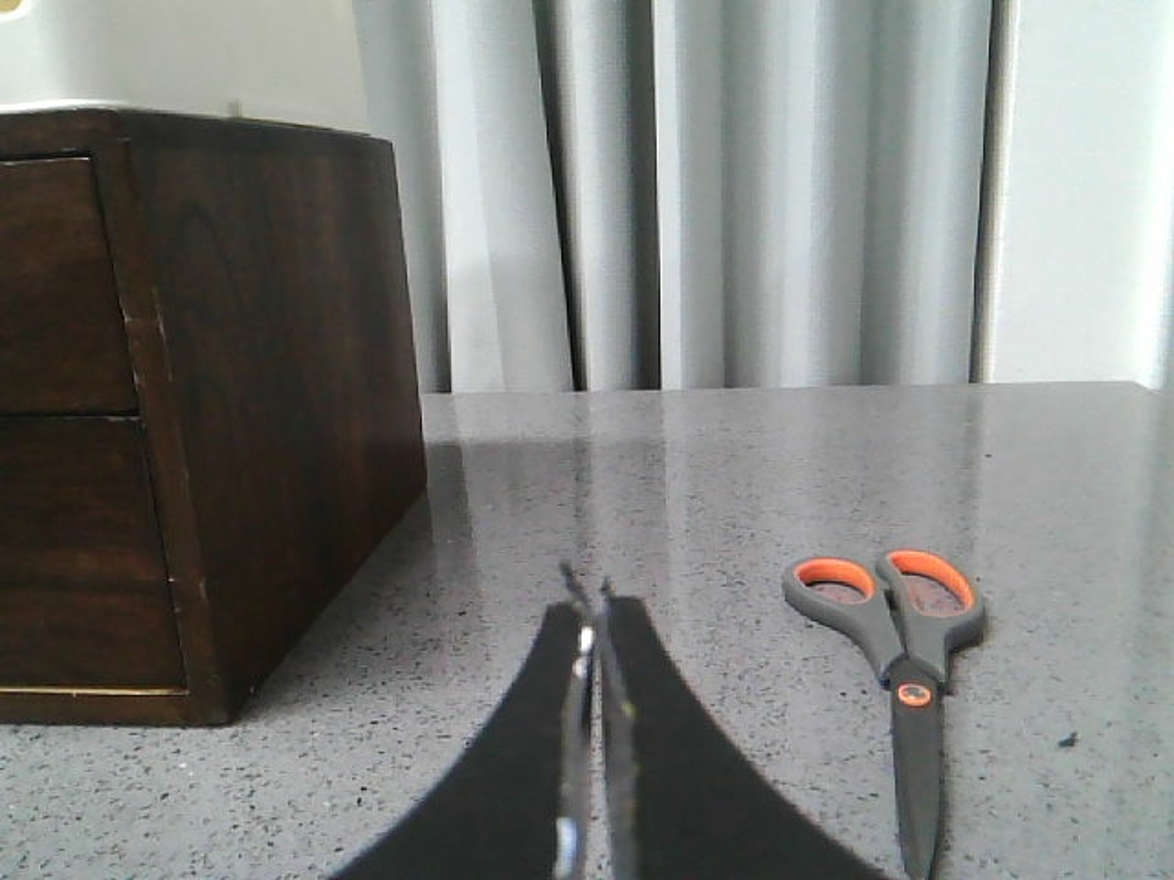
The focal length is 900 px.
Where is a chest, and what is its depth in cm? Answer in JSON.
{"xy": [277, 404], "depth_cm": 35.3}
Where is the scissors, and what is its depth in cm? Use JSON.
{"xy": [905, 644], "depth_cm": 33.8}
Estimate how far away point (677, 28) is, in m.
0.67
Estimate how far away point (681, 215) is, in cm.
71.1
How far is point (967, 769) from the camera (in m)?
0.28
